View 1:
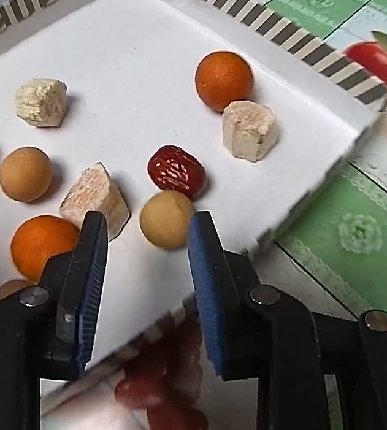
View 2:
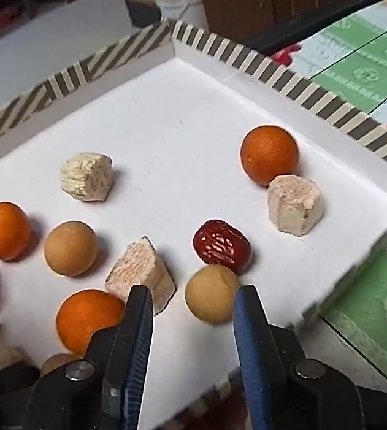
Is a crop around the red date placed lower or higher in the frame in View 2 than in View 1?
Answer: lower
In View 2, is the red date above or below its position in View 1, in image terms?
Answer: below
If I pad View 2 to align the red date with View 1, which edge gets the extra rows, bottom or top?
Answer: bottom
